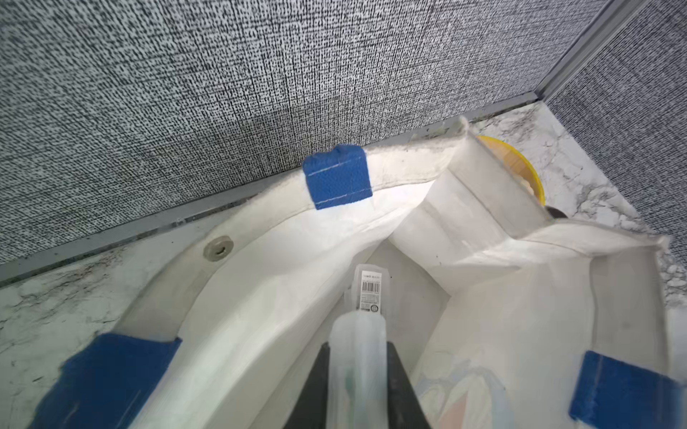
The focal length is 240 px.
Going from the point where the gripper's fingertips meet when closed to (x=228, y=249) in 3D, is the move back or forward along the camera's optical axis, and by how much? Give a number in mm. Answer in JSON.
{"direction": "forward", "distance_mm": 34}

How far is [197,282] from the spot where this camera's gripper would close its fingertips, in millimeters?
84

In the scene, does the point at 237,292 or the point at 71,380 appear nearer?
the point at 71,380

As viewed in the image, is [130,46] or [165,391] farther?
[130,46]

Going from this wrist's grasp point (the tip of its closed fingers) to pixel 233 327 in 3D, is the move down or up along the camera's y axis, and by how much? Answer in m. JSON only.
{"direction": "down", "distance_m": 0.019}

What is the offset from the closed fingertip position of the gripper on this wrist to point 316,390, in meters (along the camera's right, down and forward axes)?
(-0.010, -0.004, -0.027)

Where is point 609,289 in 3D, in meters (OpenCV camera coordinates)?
(0.158, 0.040, 0.146)

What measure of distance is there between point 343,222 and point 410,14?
10.43 inches

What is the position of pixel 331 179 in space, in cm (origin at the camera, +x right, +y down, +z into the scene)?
(-1.2, -2.2, 14.2)

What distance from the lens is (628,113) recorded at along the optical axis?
47.1 centimetres

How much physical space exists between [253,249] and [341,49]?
0.248 m

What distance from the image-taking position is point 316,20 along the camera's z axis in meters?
0.243

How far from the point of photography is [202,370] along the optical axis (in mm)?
145

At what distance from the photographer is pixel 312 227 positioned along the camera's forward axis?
0.165 m

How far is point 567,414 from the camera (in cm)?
12.8

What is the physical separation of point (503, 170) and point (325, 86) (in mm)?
252

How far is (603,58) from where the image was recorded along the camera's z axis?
475 mm

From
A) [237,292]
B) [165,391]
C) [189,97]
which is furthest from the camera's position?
[189,97]

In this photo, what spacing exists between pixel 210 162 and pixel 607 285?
40.8 centimetres

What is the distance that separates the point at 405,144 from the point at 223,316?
150mm

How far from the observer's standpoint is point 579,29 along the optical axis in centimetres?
45.5

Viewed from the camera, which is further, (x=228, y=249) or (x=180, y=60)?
(x=180, y=60)

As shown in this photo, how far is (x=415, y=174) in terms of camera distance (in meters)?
0.156

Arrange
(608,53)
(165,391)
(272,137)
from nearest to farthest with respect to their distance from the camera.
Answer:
(165,391), (272,137), (608,53)

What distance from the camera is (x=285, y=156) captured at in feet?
1.242

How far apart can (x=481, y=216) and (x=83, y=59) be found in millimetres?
325

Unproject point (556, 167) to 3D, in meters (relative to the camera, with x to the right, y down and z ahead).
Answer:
(0.400, -0.093, 0.468)
